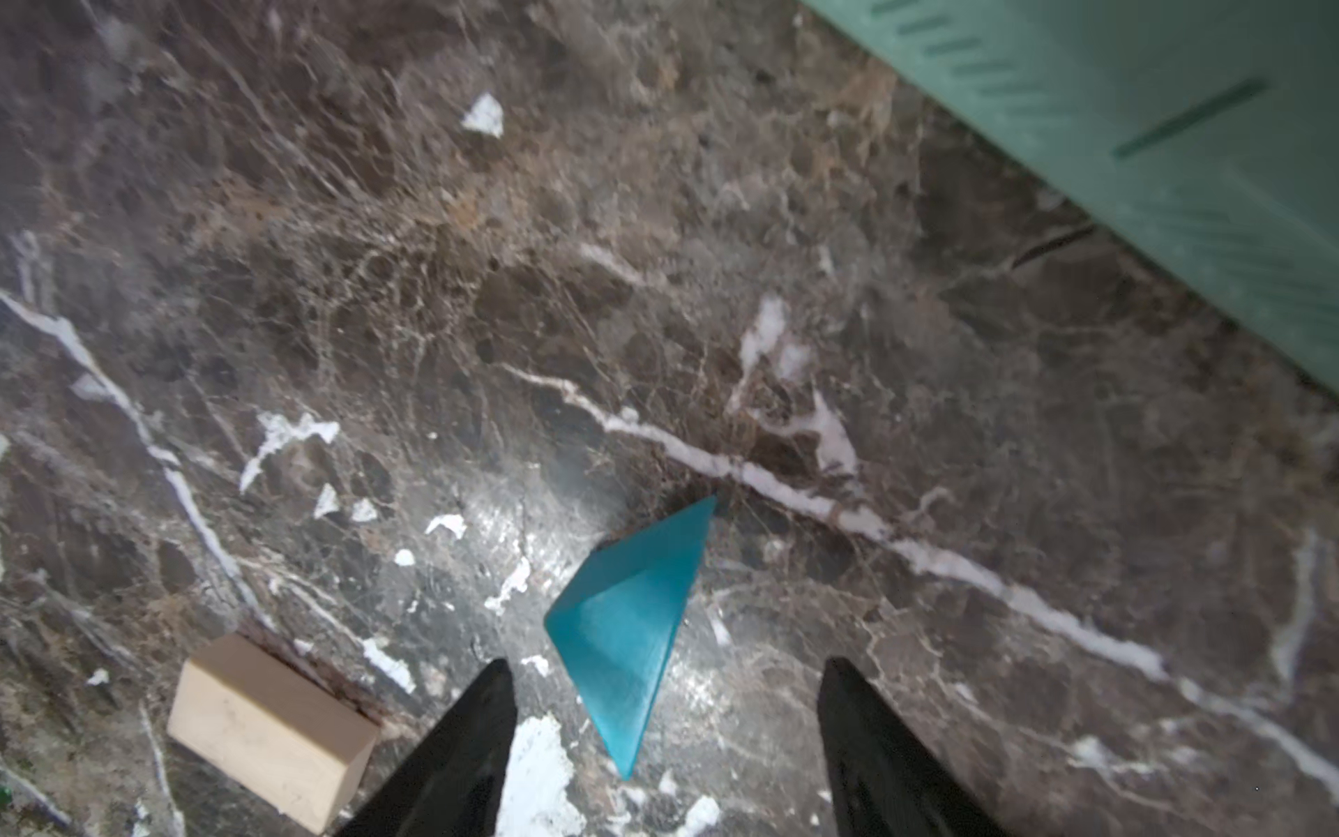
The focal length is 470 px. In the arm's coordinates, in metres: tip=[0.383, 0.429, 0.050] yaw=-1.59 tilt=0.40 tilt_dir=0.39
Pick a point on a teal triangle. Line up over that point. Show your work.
Teal triangle: at (616, 614)
Going straight down, the gripper lands at: (669, 680)
Error right in the image ≈ -0.012 m
Error up in the image ≈ 0.012 m
Image right, in the arm's axes = (cos(yaw), sin(yaw)) = (cos(-1.59), sin(-1.59)) = (-0.019, -1.000)
Image up, in the arm's axes = (-sin(yaw), cos(yaw)) = (1.000, -0.019)
Move = error right · image right + error up · image up = -0.012 · (-0.019, -1.000) + 0.012 · (1.000, -0.019) = (0.012, 0.012) m
Target = tip + move = (0.383, 0.429) + (0.012, 0.012) = (0.395, 0.441) m
Length of the move = √(0.012² + 0.012²) = 0.017 m
Already lined up (within 0.02 m)? 0.017 < 0.02, so yes
